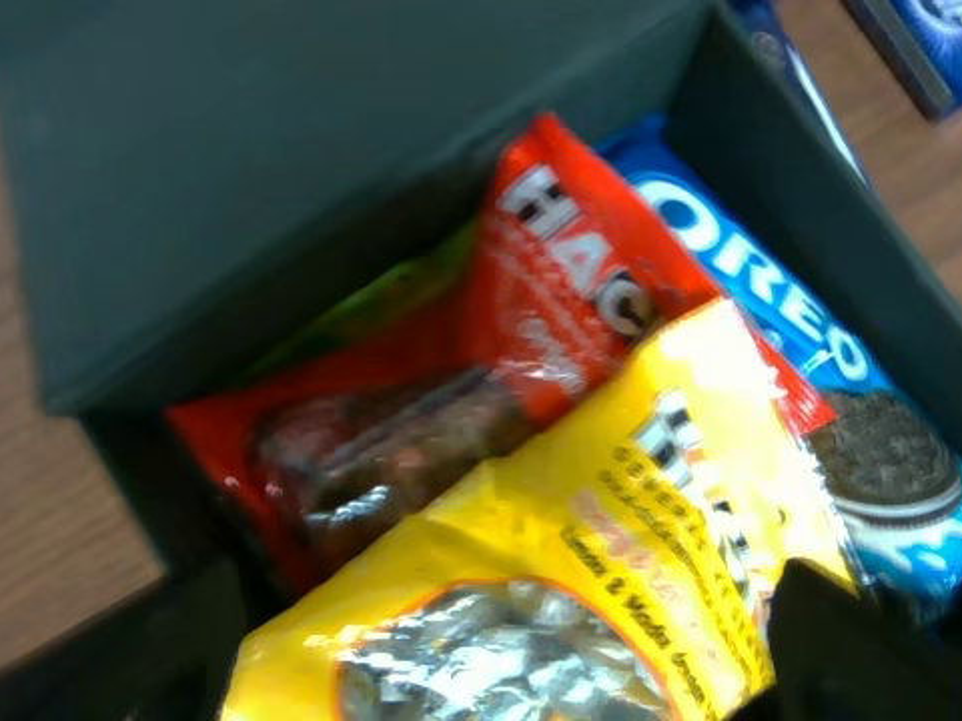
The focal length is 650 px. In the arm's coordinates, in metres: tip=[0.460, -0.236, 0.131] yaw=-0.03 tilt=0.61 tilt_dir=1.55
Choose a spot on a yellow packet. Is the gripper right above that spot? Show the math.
Yellow packet: pixel (560, 599)
Where the gripper would land: (497, 545)
Offset right in the picture ≈ 0.014 m
Offset up in the picture ≈ -0.012 m
Picture right, in the arm's axes = (cos(yaw), sin(yaw)) = (cos(-0.03), sin(-0.03)) = (1.000, -0.030)
Picture up, in the arm's axes = (-sin(yaw), cos(yaw)) = (0.030, 1.000)
Move = offset right × picture right + offset up × picture up = 0.014 × (1.000, -0.030) + (-0.012) × (0.030, 1.000) = (0.014, -0.012) m
Target = tip + move = (0.460, -0.236) + (0.014, -0.012) = (0.474, -0.248) m
Length of the move = √(0.014² + (-0.012)²) = 0.018 m
Lined up (within 0.02 m)? 0.018 < 0.02, so yes
